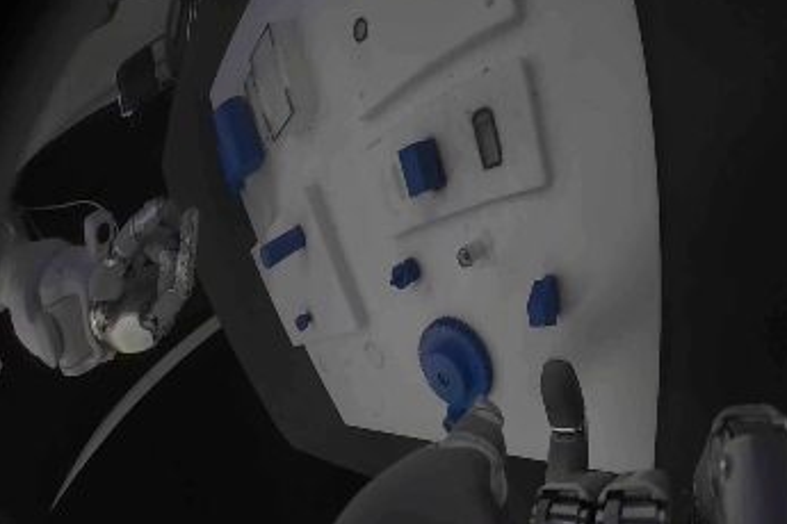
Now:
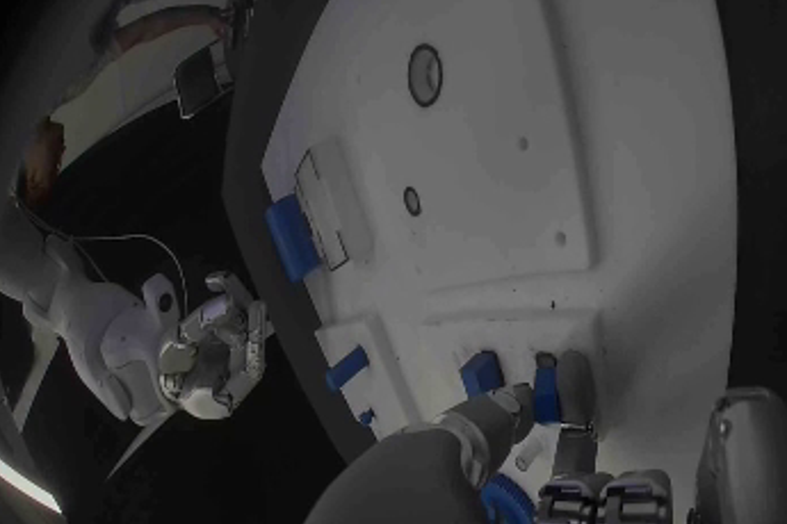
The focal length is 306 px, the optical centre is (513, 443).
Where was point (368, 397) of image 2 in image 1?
[304, 289]
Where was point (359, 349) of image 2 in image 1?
[296, 229]
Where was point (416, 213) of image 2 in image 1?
[363, 38]
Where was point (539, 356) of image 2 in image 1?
[475, 114]
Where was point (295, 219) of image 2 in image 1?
[239, 115]
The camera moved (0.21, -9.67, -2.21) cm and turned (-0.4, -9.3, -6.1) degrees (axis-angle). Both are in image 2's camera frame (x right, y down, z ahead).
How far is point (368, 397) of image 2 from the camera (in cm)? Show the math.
Same point in image 1: (304, 289)
Lens distortion: too large to triangulate
Depth ≈ 29.3 cm
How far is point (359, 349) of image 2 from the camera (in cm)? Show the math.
Same point in image 1: (296, 229)
Lens distortion: too large to triangulate
Depth ≈ 24.0 cm
